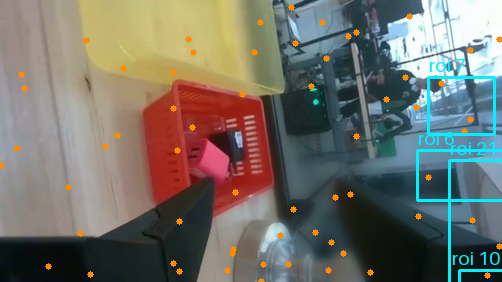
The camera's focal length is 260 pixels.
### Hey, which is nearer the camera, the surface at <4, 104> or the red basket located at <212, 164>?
the surface at <4, 104>

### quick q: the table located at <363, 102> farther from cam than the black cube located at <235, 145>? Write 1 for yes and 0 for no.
1

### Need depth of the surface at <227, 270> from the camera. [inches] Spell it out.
twelve inches

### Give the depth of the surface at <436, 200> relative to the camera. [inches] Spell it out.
one hundred forty-three inches

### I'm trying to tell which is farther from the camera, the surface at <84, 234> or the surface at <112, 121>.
the surface at <112, 121>

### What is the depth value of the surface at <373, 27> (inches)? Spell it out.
one hundred two inches

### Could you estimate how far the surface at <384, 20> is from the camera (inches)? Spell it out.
ninety-nine inches

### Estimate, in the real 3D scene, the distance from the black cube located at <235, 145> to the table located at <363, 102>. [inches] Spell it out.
one hundred two inches

